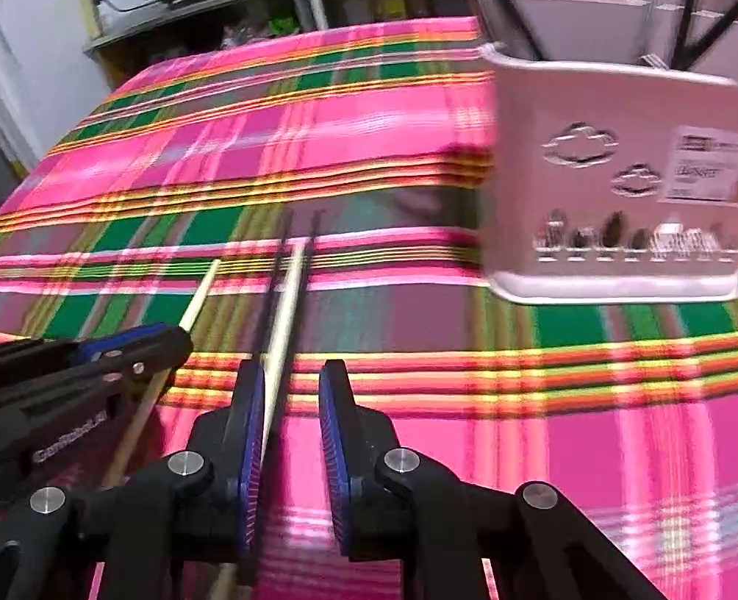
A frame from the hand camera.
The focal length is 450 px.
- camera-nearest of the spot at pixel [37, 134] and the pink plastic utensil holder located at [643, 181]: the pink plastic utensil holder located at [643, 181]
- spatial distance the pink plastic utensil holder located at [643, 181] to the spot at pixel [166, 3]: 139.1 centimetres
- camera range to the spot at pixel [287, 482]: 16.1 centimetres
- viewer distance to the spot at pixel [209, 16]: 113.5 centimetres
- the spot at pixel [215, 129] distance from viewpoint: 35.9 centimetres
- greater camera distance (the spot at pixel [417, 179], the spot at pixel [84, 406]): the spot at pixel [417, 179]
